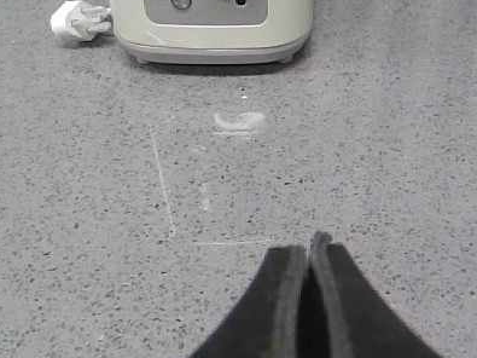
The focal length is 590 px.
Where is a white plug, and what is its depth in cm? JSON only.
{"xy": [77, 22], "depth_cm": 46.1}
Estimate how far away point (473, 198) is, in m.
0.344
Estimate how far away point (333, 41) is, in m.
0.493
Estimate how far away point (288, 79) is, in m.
0.445
